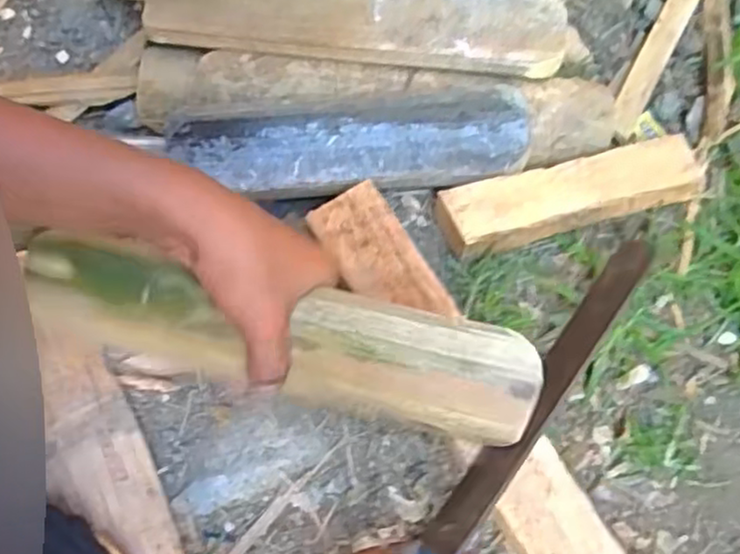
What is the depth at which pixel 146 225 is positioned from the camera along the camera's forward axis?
1.149ft

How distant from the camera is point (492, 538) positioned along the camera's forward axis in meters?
0.46

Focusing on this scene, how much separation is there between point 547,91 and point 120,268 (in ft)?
1.03

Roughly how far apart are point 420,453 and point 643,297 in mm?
194

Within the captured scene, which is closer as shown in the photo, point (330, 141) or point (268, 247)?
point (268, 247)

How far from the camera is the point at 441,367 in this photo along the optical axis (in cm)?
38.3

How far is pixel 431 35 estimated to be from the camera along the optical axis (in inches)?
19.90

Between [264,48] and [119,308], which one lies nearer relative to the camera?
[119,308]

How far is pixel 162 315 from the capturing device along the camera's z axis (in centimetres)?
40.7

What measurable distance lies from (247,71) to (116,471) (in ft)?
0.94

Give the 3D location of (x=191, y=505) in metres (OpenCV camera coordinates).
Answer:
(-0.115, 0.147, 0.448)

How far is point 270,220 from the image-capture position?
1.248ft

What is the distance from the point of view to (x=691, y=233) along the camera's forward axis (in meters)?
0.51

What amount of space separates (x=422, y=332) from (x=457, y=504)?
107 mm

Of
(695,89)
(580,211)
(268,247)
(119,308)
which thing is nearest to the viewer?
(268,247)

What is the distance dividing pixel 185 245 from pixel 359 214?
14.5 cm

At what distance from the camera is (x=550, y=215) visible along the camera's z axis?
483 millimetres

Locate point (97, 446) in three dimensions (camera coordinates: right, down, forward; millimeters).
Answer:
(-174, 108, 446)

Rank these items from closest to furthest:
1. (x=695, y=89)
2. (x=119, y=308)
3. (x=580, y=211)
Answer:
(x=119, y=308) → (x=580, y=211) → (x=695, y=89)

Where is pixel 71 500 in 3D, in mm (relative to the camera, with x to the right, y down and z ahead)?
(-187, 140, 436)

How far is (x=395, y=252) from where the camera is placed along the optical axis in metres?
0.46

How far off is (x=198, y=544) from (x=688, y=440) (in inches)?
13.18
